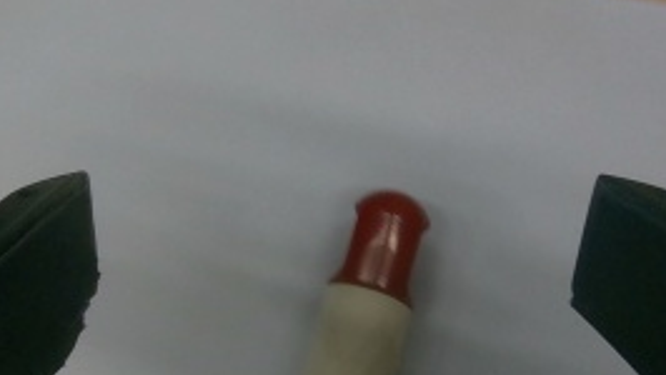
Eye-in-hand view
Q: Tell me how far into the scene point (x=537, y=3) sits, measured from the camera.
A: 21.2 cm.
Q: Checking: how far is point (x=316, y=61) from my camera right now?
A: 19.8 cm.
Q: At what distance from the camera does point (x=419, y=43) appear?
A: 20.3 cm.
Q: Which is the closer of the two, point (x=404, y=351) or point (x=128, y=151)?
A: Point (x=404, y=351).
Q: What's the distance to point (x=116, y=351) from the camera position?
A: 15.0 cm.
